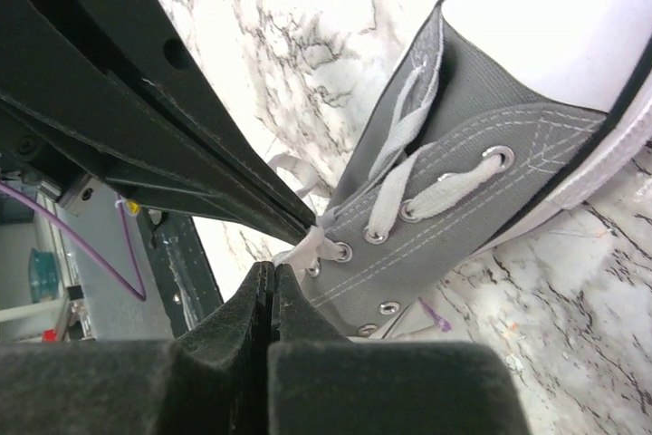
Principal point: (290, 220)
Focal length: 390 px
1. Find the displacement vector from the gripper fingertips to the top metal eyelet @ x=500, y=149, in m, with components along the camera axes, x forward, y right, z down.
[-0.026, 0.071, -0.041]
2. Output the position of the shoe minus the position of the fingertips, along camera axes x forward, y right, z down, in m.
[-0.033, 0.075, -0.053]
